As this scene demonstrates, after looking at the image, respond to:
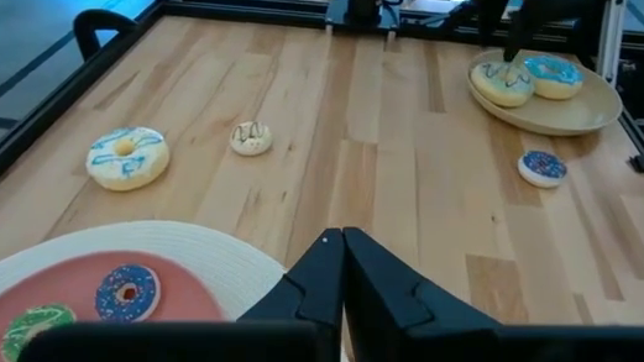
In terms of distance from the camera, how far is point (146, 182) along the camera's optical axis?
0.411m

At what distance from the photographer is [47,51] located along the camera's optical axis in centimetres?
254.2

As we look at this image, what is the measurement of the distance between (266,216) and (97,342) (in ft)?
1.199

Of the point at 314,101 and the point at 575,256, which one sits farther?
the point at 314,101

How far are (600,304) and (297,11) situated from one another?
0.629m

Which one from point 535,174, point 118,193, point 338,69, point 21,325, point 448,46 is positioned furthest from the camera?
point 448,46

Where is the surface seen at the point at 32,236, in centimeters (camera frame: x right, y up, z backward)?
(-27.2, -5.2, -36.4)

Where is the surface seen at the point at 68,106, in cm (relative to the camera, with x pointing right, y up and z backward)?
(-33.3, 9.7, -51.0)

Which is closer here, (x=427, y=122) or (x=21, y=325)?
(x=21, y=325)

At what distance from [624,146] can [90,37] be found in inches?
31.31

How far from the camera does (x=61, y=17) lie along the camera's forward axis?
2.917m

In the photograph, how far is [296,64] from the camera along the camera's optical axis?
0.616 meters

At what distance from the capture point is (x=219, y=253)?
36.0cm

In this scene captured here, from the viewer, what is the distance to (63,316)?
0.288 meters

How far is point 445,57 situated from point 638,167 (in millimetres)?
307

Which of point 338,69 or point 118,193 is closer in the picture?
point 118,193

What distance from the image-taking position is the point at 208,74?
0.584m

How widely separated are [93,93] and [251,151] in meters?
0.263

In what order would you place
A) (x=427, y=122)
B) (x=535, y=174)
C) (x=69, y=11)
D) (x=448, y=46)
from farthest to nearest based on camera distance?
(x=69, y=11)
(x=448, y=46)
(x=427, y=122)
(x=535, y=174)

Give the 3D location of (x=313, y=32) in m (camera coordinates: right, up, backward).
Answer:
(-0.016, 0.259, -0.697)

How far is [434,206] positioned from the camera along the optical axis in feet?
1.376

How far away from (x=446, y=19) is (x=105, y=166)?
23.02 inches

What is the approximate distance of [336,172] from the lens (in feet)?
1.472
